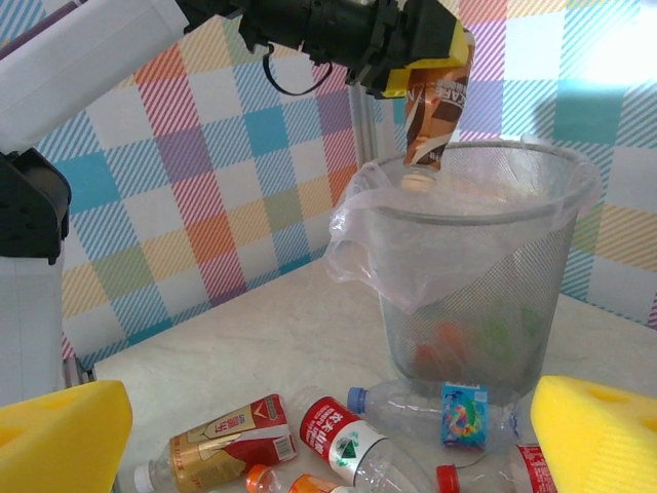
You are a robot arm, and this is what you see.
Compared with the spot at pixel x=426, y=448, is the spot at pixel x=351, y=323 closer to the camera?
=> No.
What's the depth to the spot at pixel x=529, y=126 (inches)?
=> 25.4
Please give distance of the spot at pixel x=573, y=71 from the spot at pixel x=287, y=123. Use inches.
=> 20.1
